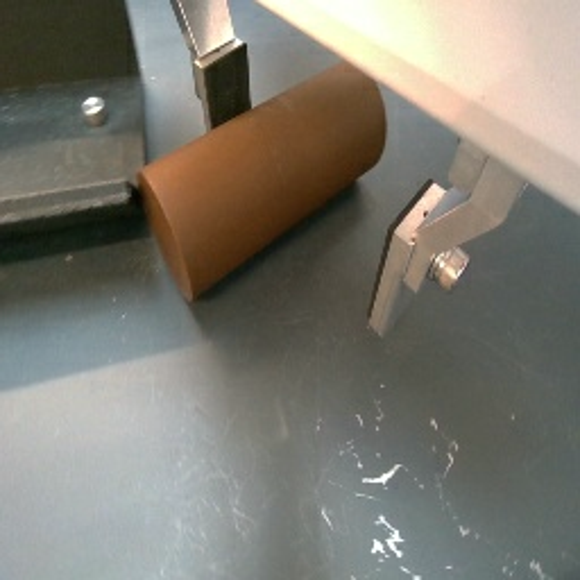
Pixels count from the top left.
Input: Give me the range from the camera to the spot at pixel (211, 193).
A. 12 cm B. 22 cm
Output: A
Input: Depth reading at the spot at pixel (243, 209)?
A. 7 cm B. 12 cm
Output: B
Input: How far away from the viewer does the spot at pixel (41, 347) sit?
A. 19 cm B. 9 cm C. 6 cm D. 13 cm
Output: D
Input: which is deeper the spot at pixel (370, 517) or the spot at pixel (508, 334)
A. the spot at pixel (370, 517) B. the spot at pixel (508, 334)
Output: B
